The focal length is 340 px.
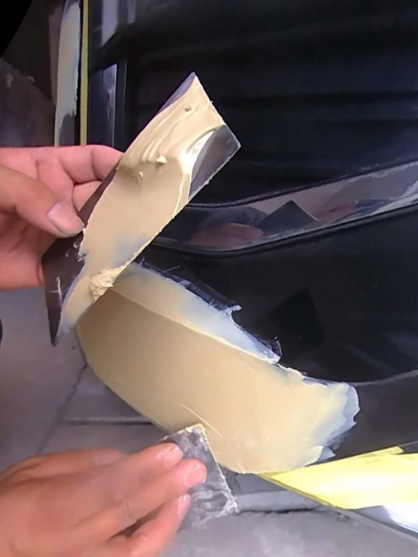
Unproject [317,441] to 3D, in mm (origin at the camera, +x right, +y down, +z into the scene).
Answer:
(58, 88, 183)

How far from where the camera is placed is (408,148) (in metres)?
0.203

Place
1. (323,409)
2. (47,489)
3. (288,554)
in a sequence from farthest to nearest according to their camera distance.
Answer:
(288,554)
(47,489)
(323,409)

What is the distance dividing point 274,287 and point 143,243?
0.105 meters

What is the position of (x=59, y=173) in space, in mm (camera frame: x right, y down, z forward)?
(-87, -61, 196)

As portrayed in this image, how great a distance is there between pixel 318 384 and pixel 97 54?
1.062ft

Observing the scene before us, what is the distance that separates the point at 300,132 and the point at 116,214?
145 mm

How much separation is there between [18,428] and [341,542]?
0.661m

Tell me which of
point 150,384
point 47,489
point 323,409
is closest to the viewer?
point 323,409

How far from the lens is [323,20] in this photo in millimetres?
200

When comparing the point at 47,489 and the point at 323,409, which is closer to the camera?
the point at 323,409

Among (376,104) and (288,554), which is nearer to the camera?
(376,104)

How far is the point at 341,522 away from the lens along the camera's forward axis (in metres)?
0.580

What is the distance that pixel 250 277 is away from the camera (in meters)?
0.234

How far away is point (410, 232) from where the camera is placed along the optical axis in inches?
7.54

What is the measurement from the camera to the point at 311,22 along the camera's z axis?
8.01 inches

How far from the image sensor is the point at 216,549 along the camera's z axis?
1.655 ft

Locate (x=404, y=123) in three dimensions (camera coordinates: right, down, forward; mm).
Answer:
(117, -93, 203)

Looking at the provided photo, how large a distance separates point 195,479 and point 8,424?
68.9cm

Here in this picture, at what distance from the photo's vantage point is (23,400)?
805mm

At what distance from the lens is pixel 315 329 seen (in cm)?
18.9

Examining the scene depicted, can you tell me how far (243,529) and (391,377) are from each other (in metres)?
0.525

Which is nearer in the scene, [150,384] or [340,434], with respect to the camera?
[340,434]
